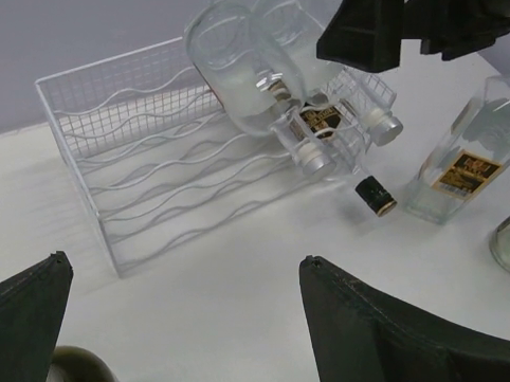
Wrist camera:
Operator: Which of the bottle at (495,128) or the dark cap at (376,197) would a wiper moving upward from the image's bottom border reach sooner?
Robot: The dark cap
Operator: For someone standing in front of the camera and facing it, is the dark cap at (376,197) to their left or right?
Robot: Left
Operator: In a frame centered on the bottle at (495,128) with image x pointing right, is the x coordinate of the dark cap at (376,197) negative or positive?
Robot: Negative
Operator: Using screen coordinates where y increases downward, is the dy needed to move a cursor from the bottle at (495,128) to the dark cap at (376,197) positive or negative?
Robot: Positive
